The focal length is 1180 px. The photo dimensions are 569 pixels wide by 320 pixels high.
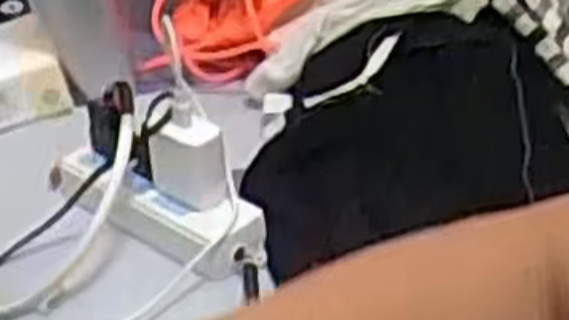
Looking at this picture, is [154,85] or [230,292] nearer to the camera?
[230,292]

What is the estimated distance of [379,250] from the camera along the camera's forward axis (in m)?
0.451

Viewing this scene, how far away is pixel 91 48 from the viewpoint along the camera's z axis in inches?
41.34

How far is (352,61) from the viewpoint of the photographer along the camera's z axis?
91.9 cm

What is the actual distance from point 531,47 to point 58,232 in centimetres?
38.1

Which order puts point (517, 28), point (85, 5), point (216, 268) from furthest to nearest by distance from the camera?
point (85, 5)
point (517, 28)
point (216, 268)

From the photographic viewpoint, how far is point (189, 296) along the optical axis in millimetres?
788

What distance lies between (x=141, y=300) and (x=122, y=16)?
34.6 centimetres

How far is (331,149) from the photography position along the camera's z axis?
35.65 inches

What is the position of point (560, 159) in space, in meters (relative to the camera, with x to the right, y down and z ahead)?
(0.207, -0.001, 0.885)

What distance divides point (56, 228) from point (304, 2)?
0.310 metres

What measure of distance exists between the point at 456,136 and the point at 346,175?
0.094 m

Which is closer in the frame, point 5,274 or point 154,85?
point 5,274

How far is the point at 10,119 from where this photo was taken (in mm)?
986

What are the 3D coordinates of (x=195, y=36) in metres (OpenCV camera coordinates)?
(-0.080, -0.112, 1.057)

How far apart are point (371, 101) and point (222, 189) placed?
150mm

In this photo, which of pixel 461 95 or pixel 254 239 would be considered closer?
pixel 254 239

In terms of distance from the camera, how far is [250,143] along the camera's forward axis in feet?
3.183

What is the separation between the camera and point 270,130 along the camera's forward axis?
0.921 meters

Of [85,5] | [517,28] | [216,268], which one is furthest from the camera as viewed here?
[85,5]

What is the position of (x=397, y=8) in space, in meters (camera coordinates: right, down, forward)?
(0.090, -0.121, 0.938)

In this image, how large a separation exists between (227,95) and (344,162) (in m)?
0.157

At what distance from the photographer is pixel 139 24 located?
3.506ft
